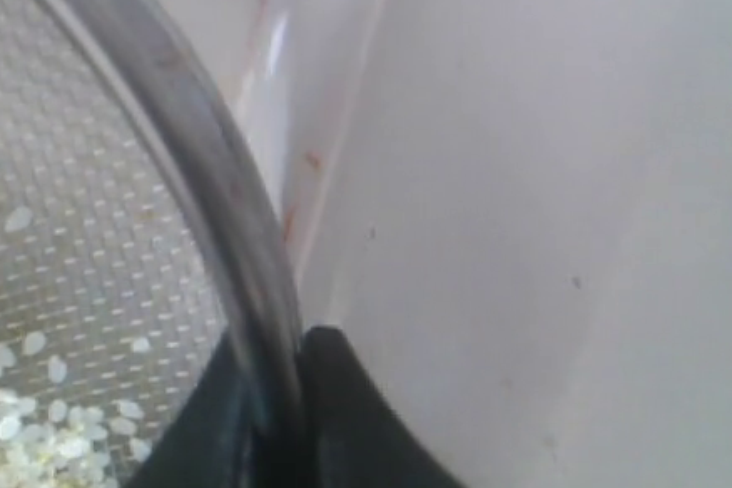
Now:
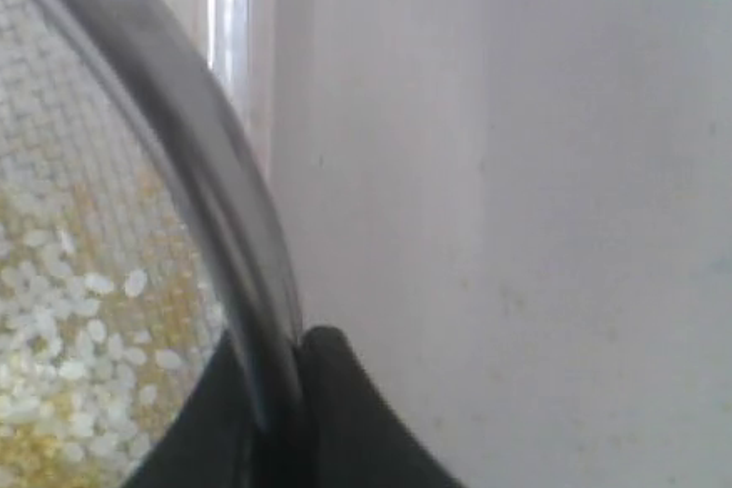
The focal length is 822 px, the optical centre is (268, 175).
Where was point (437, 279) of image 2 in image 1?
[498, 407]
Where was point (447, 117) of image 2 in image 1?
[563, 216]
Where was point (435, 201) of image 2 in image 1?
[521, 313]
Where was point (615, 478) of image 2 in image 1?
out of view
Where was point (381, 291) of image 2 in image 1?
[425, 408]
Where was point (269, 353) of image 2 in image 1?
on the gripper
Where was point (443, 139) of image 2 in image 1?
[552, 241]
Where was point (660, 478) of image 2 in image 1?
out of view
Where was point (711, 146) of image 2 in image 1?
out of view
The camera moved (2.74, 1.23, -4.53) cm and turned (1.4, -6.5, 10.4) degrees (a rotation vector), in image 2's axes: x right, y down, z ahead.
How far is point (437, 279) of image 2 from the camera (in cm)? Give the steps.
Match in image 1: (498, 407)
Lens distortion: small
With the camera's turn undone = (498, 407) rotated by (-1.4, 6.5, -10.4) degrees = (646, 383)
Shift in x = 646 - 437 = 209 px
Pixels from centre = 646 - 268 = 378 px
Depth = (focal length × move right - pixels from centre × move ahead) / shift = (822 × 2.74 - 378 × (-4.53)) / 209 = (2252.28 - (-1712.34)) / 209 = 3964.62 / 209 = 19.0 cm
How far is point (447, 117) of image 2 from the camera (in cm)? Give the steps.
Match in image 1: (563, 216)
Lens distortion: small
With the camera's turn undone = (563, 216) rotated by (-1.4, 6.5, -10.4) degrees = (678, 173)
Shift in x = 678 - 447 = 231 px
Pixels from centre = 678 - 268 = 410 px
Depth = (focal length × move right - pixels from centre × move ahead) / shift = (822 × 2.74 - 410 × (-4.53)) / 231 = (2252.28 - (-1857.3)) / 231 = 4109.58 / 231 = 17.8 cm
